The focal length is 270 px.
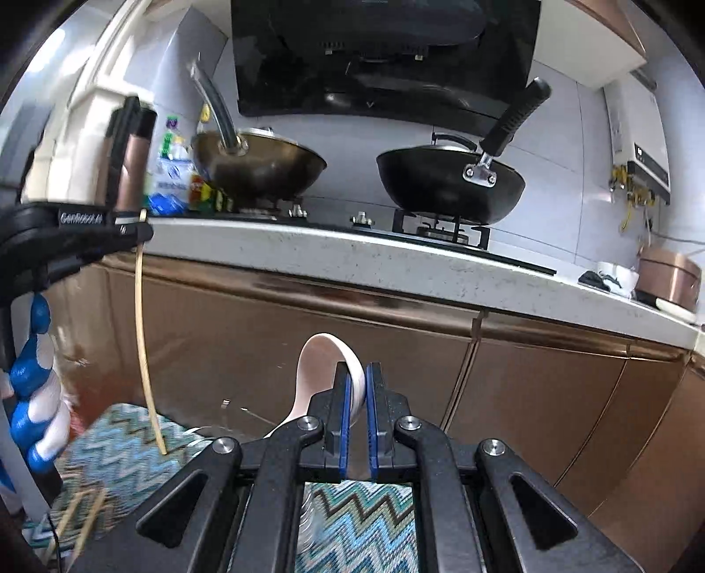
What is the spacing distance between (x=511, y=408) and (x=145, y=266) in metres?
0.536

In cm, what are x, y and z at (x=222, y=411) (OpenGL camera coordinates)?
(-20.3, -16.5, -34.5)

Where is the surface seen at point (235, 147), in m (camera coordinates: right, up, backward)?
(-0.216, 0.269, -0.388)

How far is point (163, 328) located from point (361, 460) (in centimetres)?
34.4

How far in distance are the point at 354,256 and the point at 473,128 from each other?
28.56 inches

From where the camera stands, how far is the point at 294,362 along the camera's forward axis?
0.304m

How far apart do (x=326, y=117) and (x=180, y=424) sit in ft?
3.027

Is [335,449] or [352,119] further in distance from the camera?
[352,119]

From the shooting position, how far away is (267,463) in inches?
2.28

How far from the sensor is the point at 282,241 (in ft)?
0.857

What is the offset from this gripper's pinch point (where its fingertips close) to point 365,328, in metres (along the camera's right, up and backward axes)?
(0.006, 0.007, -0.153)

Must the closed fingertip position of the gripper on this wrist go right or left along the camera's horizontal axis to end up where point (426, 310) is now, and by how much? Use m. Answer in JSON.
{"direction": "right", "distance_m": 0.067}

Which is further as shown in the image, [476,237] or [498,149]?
[476,237]

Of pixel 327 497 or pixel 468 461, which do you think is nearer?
pixel 468 461

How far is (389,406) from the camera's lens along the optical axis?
9.0cm

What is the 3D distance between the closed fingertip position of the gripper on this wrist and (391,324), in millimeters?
153

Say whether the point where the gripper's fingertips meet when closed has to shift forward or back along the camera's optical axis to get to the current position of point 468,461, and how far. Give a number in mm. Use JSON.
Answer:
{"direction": "back", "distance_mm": 66}

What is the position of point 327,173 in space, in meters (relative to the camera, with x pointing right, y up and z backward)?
(-0.098, 0.399, -0.786)

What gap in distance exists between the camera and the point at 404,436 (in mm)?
74

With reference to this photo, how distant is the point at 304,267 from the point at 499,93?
2.535 feet

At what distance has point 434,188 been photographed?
44.0 centimetres

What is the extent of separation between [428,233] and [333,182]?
0.410m

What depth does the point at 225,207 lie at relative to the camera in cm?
75.1

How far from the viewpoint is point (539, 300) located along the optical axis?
244 millimetres

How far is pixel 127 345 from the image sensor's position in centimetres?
34.8

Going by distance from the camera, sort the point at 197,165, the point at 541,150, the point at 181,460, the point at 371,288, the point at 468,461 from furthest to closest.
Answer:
the point at 541,150 → the point at 197,165 → the point at 181,460 → the point at 371,288 → the point at 468,461

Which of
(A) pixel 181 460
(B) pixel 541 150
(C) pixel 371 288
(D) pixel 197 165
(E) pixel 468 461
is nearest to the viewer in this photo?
(E) pixel 468 461
